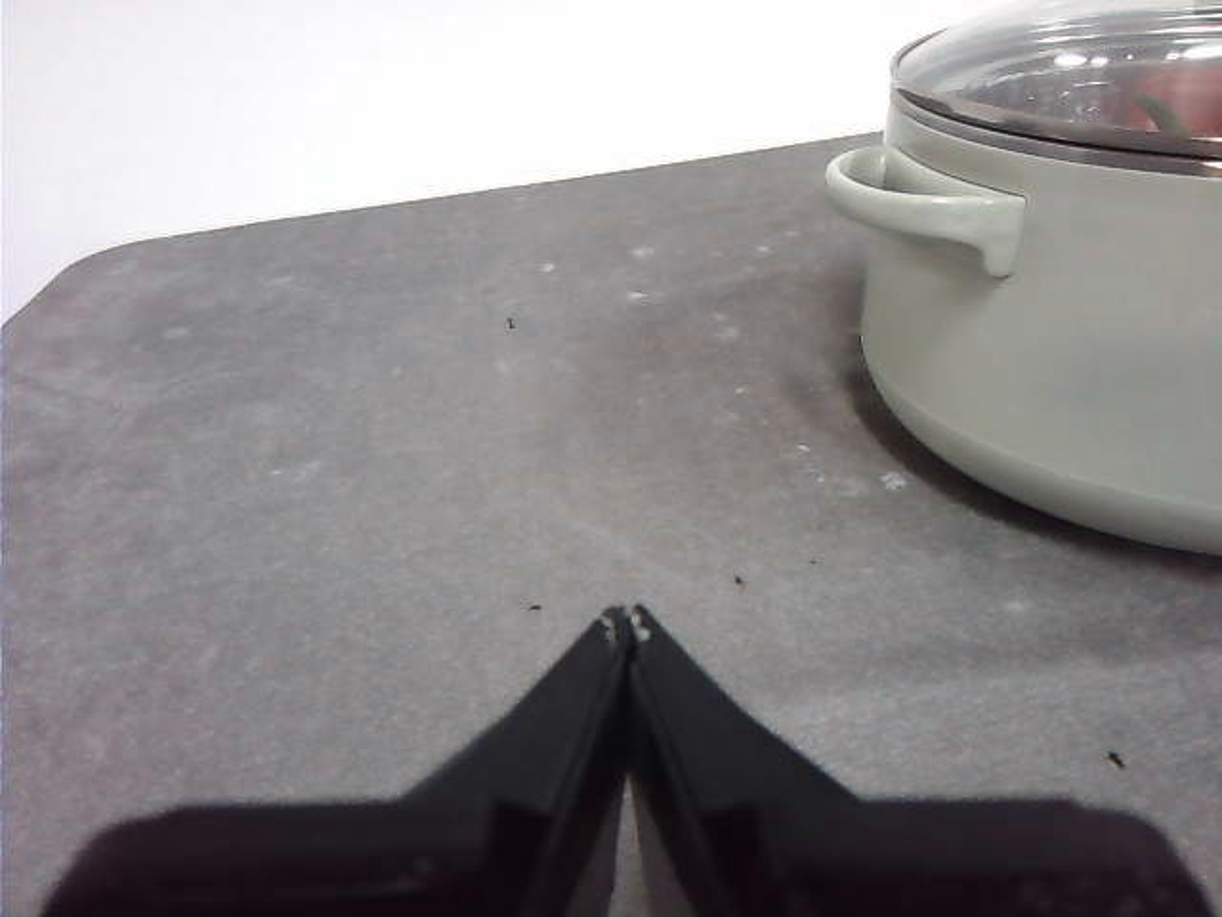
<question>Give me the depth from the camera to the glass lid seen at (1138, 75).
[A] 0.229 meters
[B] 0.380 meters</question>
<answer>[B] 0.380 meters</answer>
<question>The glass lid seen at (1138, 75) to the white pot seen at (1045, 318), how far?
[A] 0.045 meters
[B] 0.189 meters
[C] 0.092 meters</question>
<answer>[B] 0.189 meters</answer>
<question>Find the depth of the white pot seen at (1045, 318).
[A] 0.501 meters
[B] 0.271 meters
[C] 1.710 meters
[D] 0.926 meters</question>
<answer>[B] 0.271 meters</answer>
